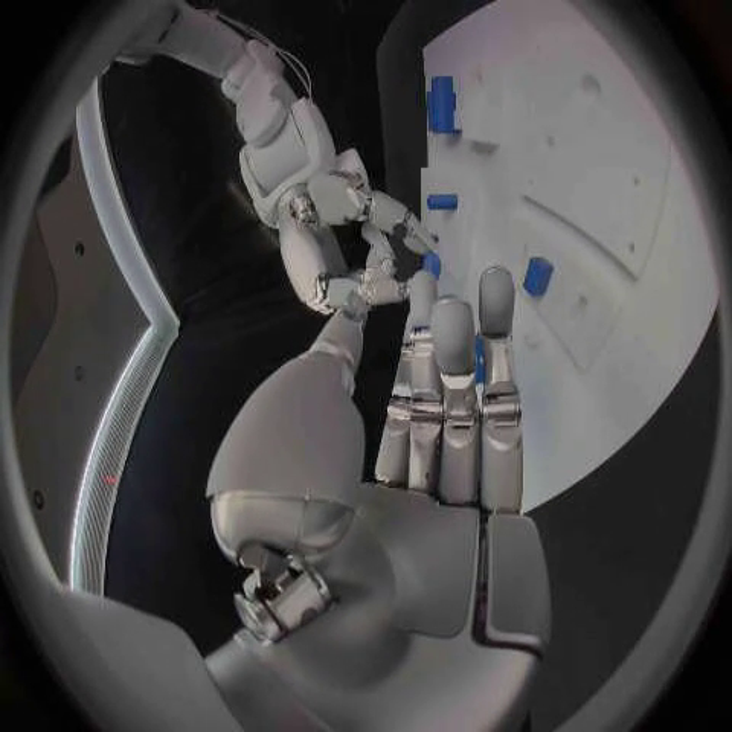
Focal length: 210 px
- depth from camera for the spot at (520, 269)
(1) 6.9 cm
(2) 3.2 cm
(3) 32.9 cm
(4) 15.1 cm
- (4)
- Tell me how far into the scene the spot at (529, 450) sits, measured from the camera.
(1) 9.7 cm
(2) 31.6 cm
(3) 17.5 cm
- (3)
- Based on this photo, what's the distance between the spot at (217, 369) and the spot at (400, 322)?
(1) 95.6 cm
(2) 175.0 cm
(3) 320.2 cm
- (1)
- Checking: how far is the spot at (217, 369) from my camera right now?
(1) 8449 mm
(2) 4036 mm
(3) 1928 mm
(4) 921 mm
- (4)
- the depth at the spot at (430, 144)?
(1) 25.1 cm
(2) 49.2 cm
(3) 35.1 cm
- (1)
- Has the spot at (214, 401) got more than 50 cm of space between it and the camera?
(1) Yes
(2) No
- (1)
